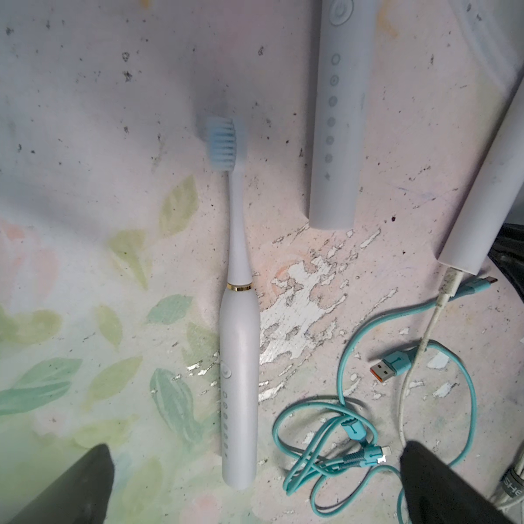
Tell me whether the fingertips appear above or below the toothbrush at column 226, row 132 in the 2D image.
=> The fingertips appear below the toothbrush at column 226, row 132 in the 2D image.
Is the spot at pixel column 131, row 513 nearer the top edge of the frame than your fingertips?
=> No.
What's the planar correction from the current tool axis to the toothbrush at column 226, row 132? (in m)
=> You'd move 0.013 m to the left and 0.084 m up.
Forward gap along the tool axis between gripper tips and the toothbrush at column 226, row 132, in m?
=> I'd say 0.080 m.
